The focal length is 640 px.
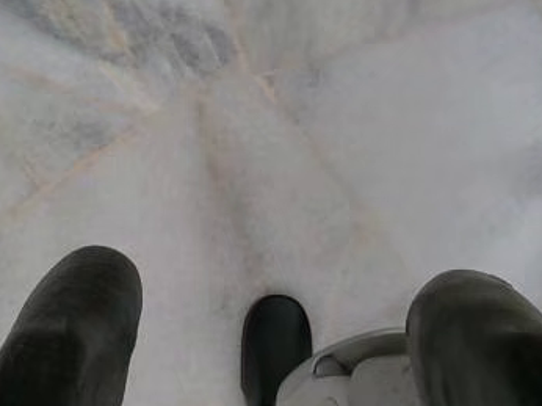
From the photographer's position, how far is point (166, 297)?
630mm

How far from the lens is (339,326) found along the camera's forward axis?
2.110 feet

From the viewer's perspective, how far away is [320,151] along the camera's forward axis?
0.669 meters

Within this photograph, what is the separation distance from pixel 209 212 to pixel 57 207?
0.152m

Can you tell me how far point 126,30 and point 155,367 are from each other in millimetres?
344

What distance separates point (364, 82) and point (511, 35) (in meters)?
0.169

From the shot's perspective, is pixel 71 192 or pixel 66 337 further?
pixel 71 192

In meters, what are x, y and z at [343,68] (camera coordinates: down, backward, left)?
(-0.138, -0.687, -0.074)

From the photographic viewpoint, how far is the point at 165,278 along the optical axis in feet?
2.077

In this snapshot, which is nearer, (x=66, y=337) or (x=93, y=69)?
(x=66, y=337)

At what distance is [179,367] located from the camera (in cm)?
62.1

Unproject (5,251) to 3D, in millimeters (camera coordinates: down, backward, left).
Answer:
(48, -622, 266)

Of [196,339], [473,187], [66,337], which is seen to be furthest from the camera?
[473,187]

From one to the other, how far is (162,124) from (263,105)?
10.6 cm

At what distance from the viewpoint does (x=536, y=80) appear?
28.01 inches

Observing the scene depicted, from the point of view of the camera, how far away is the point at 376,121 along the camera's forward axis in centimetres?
68.1

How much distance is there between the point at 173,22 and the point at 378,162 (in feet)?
0.836

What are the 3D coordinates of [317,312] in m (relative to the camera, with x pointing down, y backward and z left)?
(0.111, -0.643, -0.046)

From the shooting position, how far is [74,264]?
0.095m

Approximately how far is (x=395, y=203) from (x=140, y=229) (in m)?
0.261

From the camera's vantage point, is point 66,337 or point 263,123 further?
point 263,123

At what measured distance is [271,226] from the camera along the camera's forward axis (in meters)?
0.652

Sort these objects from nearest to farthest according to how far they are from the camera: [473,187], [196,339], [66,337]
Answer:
[66,337] → [196,339] → [473,187]
